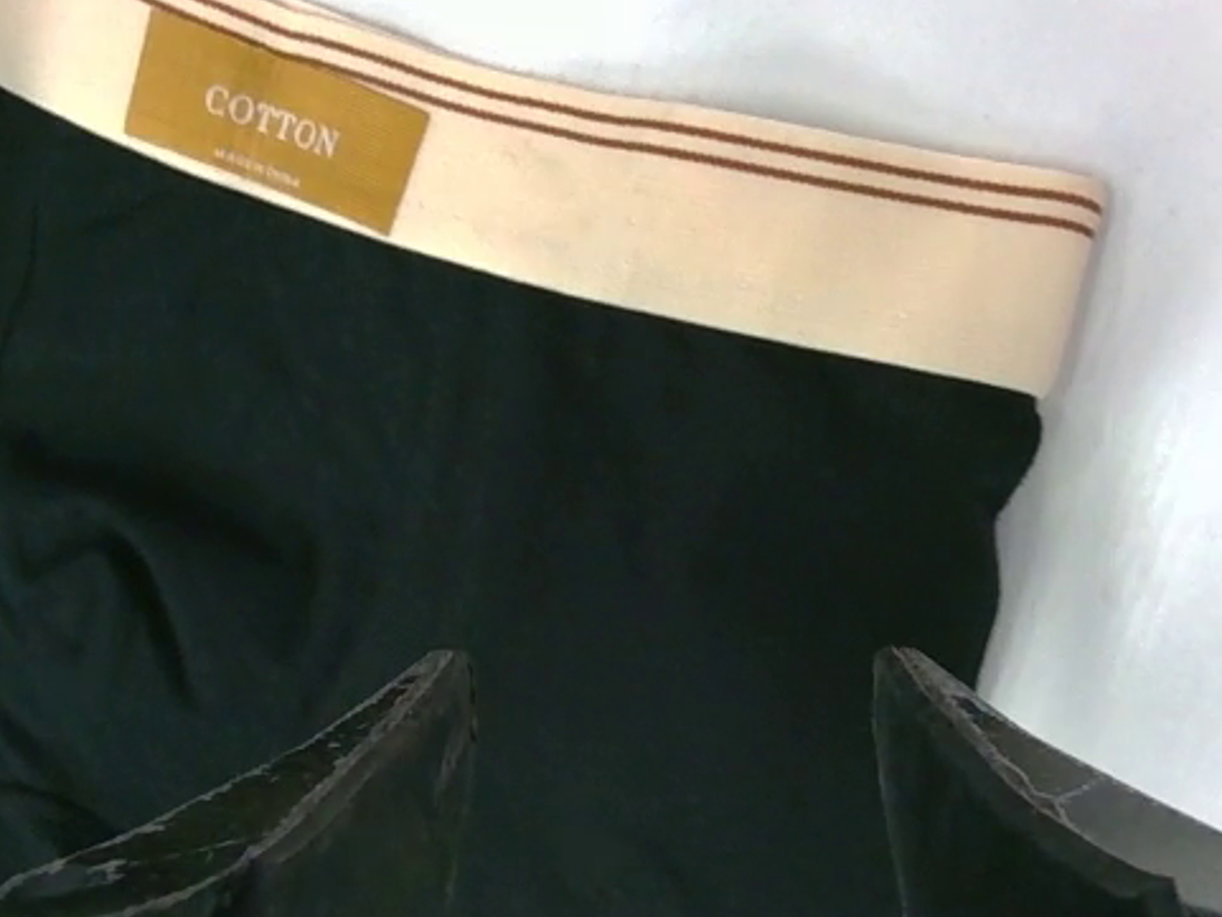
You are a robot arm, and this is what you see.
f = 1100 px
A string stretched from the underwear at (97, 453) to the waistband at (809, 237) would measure 14.8 cm.
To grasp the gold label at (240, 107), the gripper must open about 2.3 cm.
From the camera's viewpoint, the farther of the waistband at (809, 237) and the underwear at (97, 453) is the underwear.
